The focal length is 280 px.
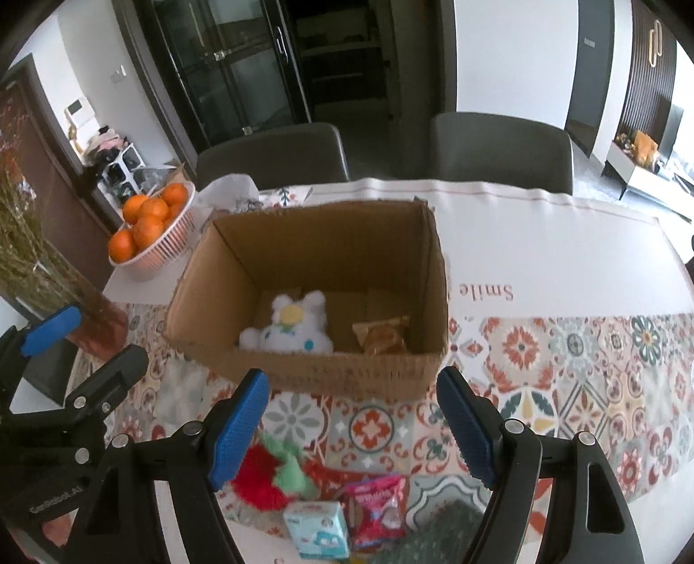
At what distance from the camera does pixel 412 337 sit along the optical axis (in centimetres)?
31.0

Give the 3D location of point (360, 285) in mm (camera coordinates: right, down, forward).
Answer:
(17, 4, 351)

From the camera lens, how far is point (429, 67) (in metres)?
1.023

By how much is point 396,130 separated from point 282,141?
114.4 cm

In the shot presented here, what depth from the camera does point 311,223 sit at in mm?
271

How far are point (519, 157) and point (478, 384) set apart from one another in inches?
19.28

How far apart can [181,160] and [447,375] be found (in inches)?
73.36

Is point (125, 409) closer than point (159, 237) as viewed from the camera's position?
Yes

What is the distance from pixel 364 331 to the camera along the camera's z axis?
1.001 ft

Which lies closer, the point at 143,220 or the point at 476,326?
the point at 476,326

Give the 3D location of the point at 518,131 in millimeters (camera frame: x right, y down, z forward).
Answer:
(367, -334, 448)

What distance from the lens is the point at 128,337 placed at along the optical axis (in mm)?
401

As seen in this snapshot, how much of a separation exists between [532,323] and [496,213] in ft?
0.699

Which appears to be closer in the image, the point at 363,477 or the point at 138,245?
the point at 363,477

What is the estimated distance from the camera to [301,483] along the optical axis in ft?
0.673

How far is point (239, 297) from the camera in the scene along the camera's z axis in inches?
13.25

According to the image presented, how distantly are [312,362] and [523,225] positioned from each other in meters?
0.424

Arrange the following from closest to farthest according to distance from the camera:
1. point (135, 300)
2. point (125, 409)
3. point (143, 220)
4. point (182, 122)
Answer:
point (125, 409) < point (143, 220) < point (135, 300) < point (182, 122)

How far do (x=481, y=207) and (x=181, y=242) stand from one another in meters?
0.574

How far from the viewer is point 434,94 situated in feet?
3.751

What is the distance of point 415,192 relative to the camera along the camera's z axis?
1.582 ft

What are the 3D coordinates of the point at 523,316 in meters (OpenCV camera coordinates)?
(0.233, 0.043, 0.310)

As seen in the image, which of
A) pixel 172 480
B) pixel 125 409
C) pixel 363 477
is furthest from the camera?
pixel 125 409
